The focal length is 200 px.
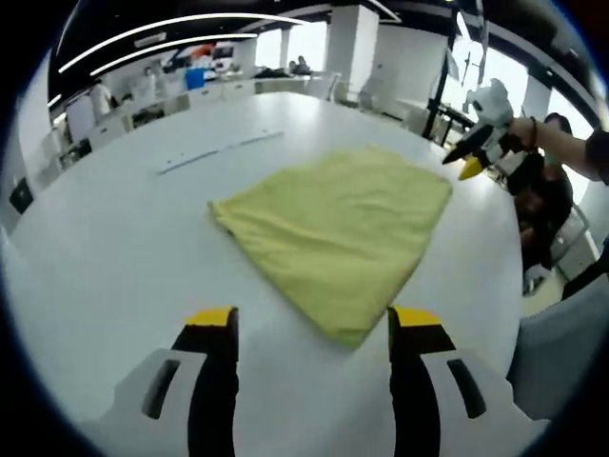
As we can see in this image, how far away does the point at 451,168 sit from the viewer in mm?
418

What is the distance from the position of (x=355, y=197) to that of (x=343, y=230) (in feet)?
0.22

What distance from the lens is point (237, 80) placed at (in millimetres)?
1808

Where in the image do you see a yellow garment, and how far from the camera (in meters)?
(338, 233), 0.211 meters

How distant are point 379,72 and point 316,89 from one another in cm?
293.9

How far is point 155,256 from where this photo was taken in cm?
16.5

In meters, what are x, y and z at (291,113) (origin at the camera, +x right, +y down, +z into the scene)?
(-0.063, -0.348, 0.565)

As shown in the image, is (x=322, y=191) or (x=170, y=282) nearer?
(x=170, y=282)

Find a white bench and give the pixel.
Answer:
(114,257)

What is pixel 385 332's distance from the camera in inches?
5.49

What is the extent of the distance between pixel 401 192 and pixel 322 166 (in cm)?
13.1

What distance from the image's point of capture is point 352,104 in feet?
9.38

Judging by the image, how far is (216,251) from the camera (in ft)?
0.60

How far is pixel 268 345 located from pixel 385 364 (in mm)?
90

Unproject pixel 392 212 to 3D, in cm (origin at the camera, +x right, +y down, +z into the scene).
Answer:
(10.5, -1.6, 24.9)

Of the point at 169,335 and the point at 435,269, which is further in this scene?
the point at 435,269

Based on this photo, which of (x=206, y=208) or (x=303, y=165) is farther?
(x=303, y=165)

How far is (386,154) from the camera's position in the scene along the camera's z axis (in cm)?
38.3

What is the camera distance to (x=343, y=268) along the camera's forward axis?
0.590ft
